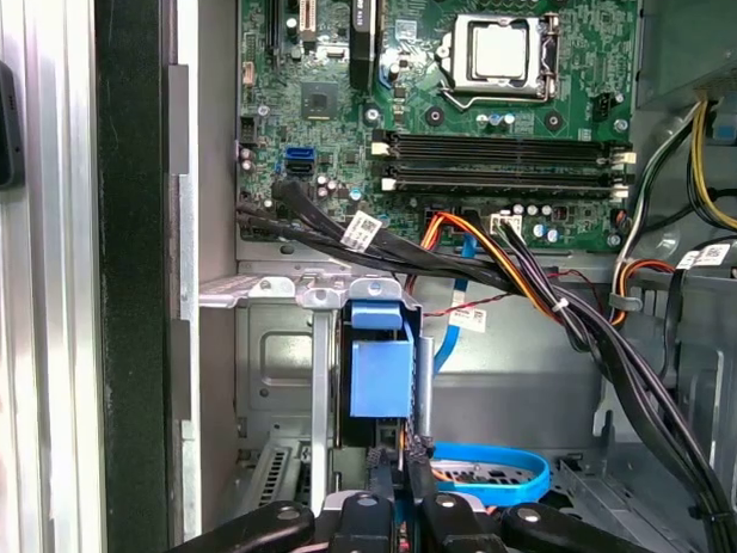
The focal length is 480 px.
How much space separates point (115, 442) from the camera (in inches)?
5.49

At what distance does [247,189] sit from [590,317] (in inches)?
8.14

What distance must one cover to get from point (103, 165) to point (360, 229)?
0.116 meters

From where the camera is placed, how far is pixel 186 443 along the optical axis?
0.147 meters

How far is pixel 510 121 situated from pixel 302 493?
0.249 metres

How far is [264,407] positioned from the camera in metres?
0.312

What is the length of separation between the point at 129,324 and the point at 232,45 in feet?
0.669

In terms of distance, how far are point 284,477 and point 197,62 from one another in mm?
215

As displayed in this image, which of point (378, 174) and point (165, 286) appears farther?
point (378, 174)

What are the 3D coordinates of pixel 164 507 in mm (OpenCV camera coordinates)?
(-62, 71, 142)

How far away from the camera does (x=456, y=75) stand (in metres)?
0.287

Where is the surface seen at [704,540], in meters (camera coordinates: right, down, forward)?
(0.160, 0.126, 0.223)

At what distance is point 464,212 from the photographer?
27.4cm

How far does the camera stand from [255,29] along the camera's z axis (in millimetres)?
284

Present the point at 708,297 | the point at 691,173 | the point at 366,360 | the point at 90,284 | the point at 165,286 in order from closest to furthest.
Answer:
the point at 165,286, the point at 366,360, the point at 708,297, the point at 691,173, the point at 90,284

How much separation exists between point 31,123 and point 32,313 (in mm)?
122

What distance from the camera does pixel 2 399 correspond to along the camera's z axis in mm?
312

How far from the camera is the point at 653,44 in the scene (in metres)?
0.293

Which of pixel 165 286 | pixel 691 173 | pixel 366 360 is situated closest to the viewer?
pixel 165 286

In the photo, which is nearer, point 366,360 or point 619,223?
point 366,360

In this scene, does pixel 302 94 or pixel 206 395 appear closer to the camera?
pixel 206 395

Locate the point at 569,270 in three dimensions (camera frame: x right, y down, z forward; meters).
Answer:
(0.130, -0.004, 0.307)

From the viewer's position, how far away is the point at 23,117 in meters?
0.296
